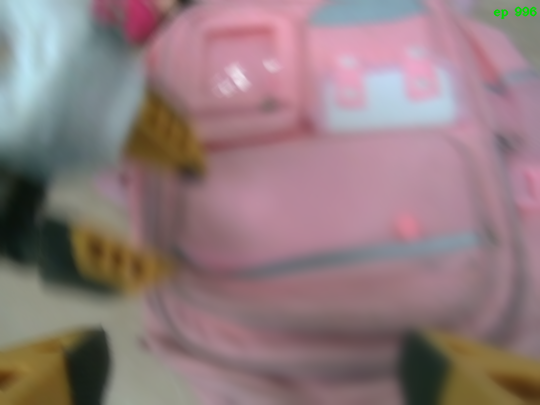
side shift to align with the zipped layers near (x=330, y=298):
right 5.0 cm
